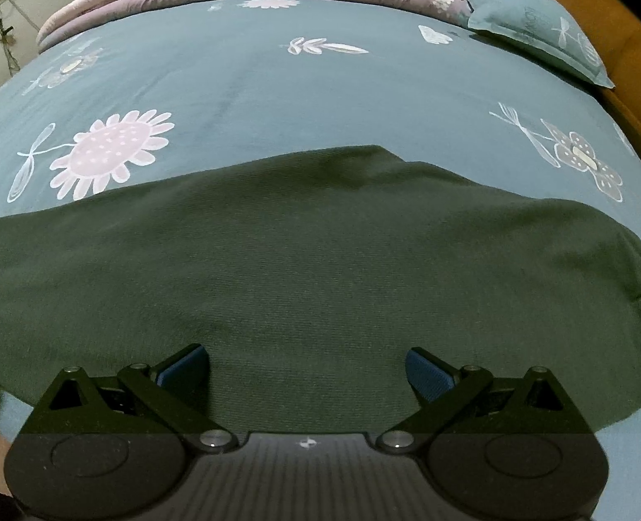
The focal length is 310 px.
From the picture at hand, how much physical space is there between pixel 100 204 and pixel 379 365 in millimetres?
212

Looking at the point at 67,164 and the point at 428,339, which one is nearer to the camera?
the point at 428,339

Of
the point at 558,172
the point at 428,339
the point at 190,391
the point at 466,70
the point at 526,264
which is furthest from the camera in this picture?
the point at 466,70

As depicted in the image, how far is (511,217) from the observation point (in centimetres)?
18.9

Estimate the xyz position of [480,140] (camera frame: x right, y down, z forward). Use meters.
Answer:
(0.162, -0.123, 0.266)

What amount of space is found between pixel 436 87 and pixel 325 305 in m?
0.324

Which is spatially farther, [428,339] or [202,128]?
[202,128]

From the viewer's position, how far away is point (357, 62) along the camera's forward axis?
338mm

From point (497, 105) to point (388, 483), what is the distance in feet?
1.423

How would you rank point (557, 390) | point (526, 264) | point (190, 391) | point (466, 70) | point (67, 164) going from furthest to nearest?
point (466, 70), point (67, 164), point (526, 264), point (190, 391), point (557, 390)

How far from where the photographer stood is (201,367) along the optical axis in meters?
0.127

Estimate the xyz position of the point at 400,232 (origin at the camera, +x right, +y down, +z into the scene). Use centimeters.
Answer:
(4.8, -1.7, 18.2)

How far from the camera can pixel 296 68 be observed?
0.318 meters

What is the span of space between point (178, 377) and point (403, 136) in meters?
0.252

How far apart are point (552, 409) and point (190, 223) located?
0.644ft

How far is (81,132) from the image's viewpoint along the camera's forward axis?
25.3 cm

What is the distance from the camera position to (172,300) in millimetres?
151

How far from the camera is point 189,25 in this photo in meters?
0.457

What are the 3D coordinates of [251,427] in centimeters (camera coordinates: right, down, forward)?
(-3.2, 7.6, 12.5)

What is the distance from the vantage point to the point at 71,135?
252 millimetres

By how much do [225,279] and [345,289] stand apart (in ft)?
0.210

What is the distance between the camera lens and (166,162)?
0.223m

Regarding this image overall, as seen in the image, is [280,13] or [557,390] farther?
[280,13]
